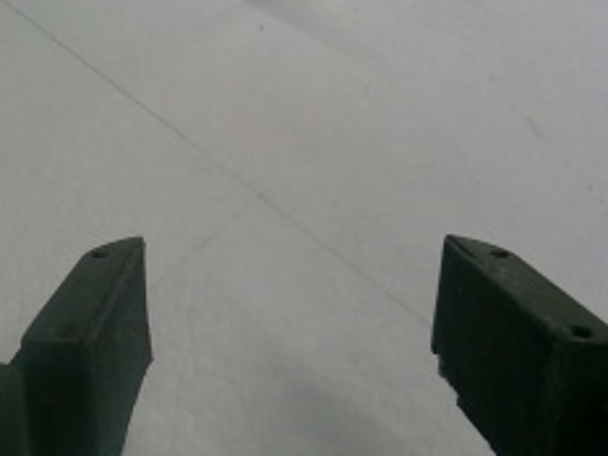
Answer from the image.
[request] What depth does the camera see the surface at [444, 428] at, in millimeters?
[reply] About 146 millimeters
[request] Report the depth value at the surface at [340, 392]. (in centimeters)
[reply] About 14.8 centimeters
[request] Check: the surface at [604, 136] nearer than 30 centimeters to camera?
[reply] Yes
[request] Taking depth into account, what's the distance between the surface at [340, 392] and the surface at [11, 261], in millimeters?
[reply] About 103 millimeters
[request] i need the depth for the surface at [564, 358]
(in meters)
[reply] About 0.072 meters
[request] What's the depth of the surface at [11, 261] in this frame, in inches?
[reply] About 6.4 inches
